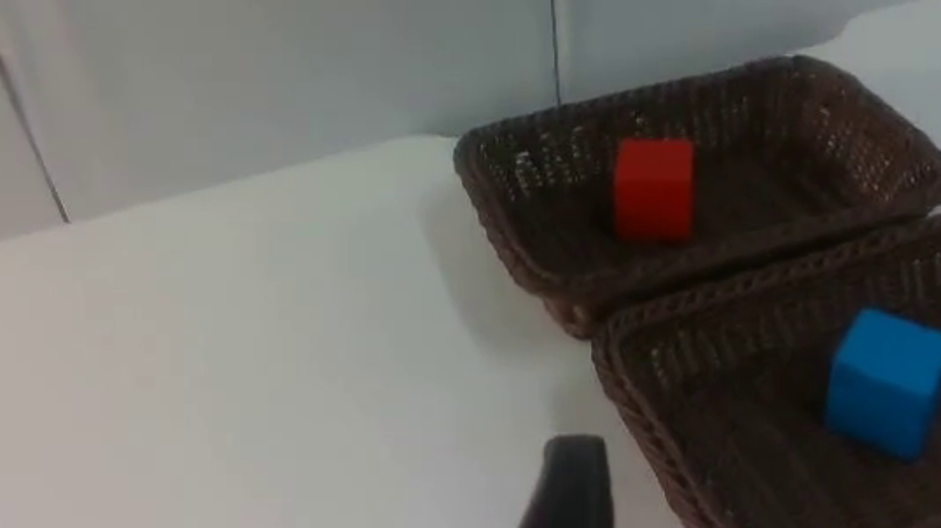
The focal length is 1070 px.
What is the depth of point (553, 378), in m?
0.644
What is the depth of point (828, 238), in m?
0.637
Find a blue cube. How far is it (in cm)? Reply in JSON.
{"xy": [885, 382], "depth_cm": 54.4}
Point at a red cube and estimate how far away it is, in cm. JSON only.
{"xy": [656, 186], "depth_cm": 68.2}
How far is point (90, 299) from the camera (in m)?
0.728
